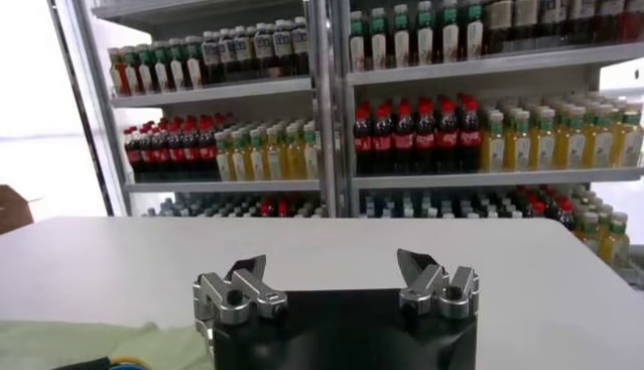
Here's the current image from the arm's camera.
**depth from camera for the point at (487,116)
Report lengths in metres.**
1.069 metres

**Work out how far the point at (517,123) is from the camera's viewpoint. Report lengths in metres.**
1.020 metres

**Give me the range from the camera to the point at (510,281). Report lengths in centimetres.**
42.5 centimetres

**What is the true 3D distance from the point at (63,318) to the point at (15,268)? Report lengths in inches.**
10.4 inches

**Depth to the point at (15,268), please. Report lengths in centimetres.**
60.1 centimetres

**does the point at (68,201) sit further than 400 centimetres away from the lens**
no

